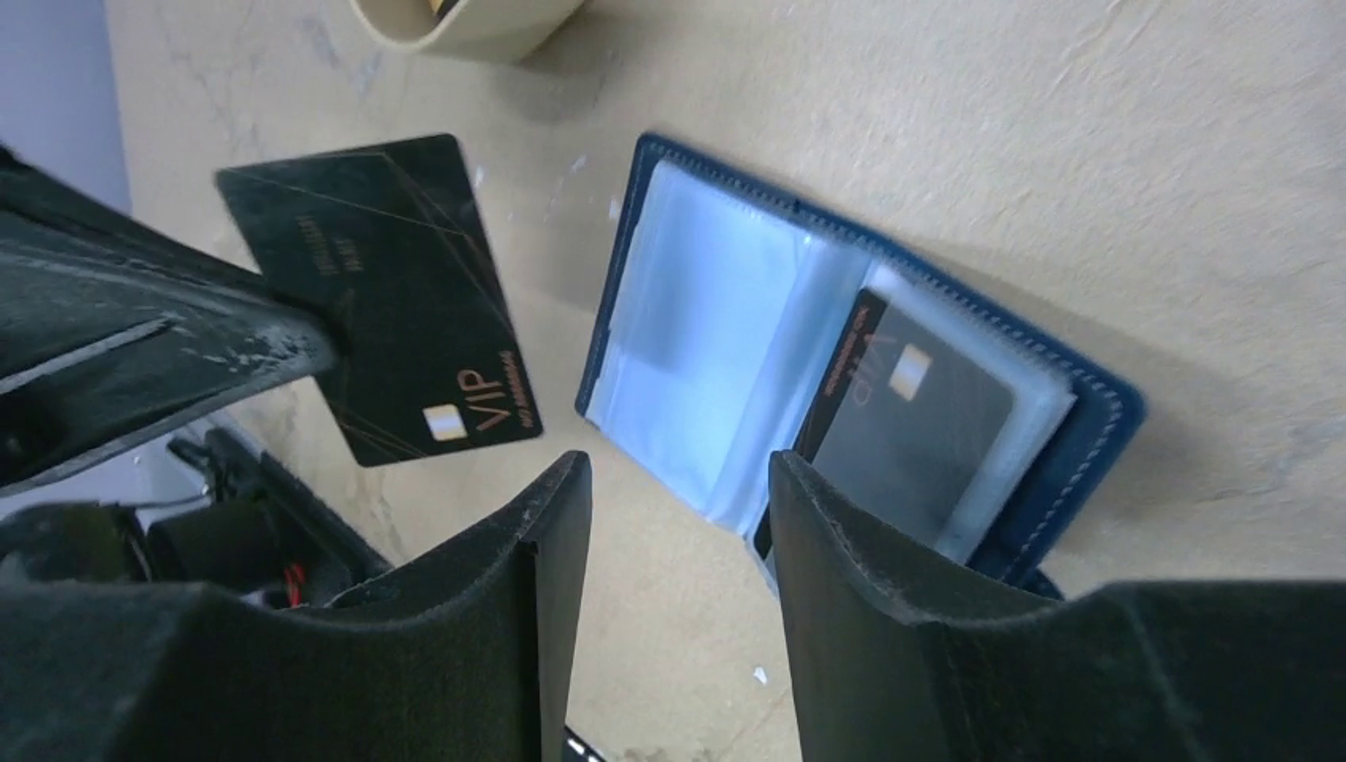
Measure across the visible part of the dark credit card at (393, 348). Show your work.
Actual size ≈ 8.1 cm
Endpoints: (334, 153), (426, 456)
Size in the image = √((426 − 334)² + (456 − 153)²) = 317 px
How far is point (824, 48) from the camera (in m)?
0.175
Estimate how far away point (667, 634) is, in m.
0.259
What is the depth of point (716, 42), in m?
0.193
